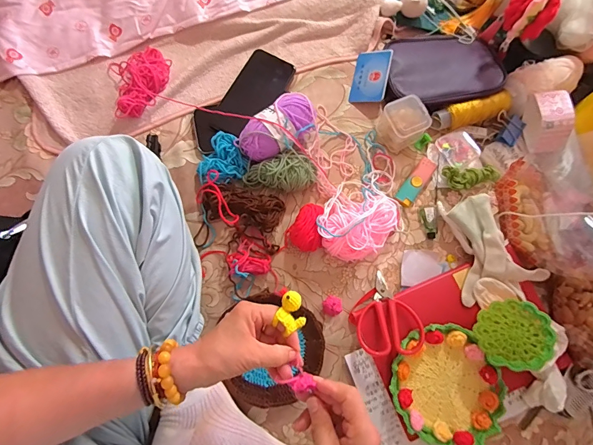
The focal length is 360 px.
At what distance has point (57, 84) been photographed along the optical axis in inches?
20.73

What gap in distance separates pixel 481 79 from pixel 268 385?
1.783ft

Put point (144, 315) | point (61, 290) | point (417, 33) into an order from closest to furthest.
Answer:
point (61, 290) < point (144, 315) < point (417, 33)

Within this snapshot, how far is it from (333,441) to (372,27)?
57.9 centimetres

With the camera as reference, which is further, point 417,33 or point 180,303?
point 417,33

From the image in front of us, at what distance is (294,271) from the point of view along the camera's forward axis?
518mm

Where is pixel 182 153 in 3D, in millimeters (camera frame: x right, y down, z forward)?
(-173, -105, 530)

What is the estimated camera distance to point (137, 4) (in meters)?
0.543

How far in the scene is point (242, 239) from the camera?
510 mm

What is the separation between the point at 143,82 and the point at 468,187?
0.507 meters

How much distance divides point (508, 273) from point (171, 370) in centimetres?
44.4

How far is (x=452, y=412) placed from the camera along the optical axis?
49.1 centimetres

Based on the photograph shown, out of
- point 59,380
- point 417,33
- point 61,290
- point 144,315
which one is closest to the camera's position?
point 59,380

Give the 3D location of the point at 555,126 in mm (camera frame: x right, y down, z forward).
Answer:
(374, -139, 529)

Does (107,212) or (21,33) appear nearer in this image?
(107,212)

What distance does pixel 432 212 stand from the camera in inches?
21.04

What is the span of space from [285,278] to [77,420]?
0.932 feet

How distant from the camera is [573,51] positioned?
21.78 inches

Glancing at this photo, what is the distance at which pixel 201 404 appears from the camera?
0.451 m

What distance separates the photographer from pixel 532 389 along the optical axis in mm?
503

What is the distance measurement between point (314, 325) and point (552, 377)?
0.315 meters

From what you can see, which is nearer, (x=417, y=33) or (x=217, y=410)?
(x=217, y=410)

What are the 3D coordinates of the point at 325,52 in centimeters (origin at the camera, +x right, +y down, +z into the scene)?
(4.8, -28.3, 58.4)
